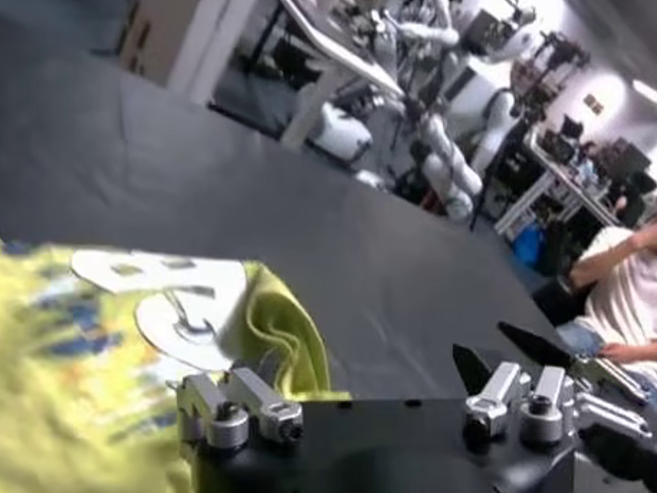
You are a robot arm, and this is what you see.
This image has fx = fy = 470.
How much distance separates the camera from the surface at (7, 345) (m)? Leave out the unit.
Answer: 0.254
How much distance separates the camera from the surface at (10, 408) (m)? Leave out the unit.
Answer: 0.231
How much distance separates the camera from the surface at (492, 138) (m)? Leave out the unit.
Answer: 1.933
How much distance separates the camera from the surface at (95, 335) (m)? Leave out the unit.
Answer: 0.289
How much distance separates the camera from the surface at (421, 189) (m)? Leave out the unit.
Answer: 2.411
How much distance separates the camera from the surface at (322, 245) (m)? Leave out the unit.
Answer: 0.536
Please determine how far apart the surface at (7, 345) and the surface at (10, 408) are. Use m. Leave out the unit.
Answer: 0.038
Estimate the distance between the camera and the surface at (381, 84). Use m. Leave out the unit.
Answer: 1.487
